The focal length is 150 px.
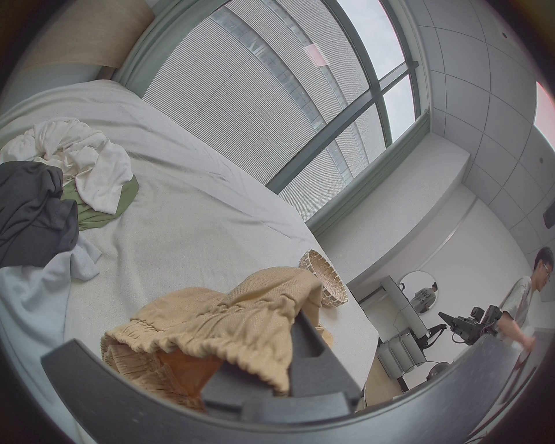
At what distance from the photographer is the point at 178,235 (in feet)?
0.93

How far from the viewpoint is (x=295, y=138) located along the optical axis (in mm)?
1272

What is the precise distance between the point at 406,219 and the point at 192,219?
2173 millimetres

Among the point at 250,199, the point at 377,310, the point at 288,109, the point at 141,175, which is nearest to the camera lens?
the point at 141,175

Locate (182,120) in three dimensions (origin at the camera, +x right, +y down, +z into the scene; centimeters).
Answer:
(-65.6, -71.1, 81.3)

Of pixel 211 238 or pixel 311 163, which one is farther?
pixel 311 163

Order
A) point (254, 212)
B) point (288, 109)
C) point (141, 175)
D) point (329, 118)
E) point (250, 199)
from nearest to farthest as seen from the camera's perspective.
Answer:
point (141, 175), point (254, 212), point (250, 199), point (288, 109), point (329, 118)

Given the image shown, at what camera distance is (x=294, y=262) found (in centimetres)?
63.3

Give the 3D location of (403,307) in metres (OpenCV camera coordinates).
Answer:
(1.776, 1.202, 1.516)

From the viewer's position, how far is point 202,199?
437mm

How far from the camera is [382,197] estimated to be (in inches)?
69.28

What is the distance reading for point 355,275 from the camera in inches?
67.04

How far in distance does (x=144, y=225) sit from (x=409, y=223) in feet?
7.47

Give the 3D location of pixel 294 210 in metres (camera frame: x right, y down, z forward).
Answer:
(0.200, -0.119, 1.605)

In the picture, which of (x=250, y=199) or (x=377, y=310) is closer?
(x=250, y=199)

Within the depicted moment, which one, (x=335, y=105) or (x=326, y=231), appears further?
(x=326, y=231)

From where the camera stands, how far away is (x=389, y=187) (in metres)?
1.73

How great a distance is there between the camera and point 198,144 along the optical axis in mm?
755

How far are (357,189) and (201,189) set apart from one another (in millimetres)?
1825

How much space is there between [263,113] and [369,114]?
117.5cm

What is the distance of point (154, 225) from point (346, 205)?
6.573ft

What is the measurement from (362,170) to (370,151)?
262 millimetres

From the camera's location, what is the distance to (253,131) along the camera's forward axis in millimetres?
1091
